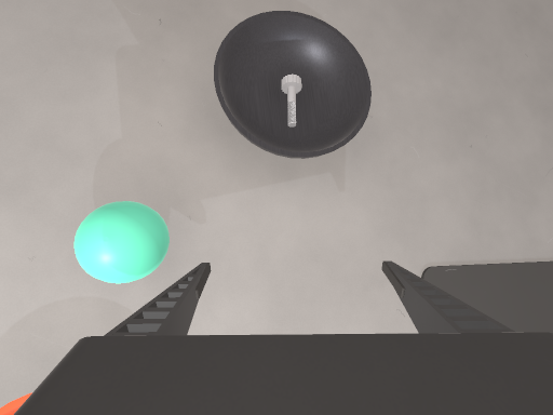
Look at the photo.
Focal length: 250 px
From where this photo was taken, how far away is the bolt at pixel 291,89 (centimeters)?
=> Looks like 17.5 centimeters.
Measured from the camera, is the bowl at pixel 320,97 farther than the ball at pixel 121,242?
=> yes
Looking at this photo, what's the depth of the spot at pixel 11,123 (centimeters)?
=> 15.3 centimeters, roughly.
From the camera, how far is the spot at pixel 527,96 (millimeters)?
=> It's 232 millimeters away.
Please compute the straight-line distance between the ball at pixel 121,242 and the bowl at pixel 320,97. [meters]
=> I'd say 0.161 meters.
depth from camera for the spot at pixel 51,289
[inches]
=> The camera is 5.6 inches from the spot at pixel 51,289.
